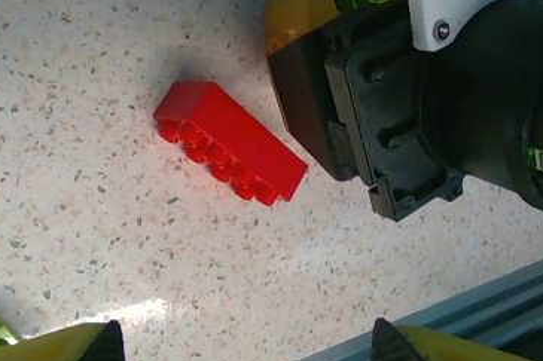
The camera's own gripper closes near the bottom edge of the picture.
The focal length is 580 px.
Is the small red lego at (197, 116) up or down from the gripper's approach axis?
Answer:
Down
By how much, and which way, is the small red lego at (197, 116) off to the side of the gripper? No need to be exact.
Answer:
Left 2 cm
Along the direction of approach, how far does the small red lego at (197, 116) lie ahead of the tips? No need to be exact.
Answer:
14 cm
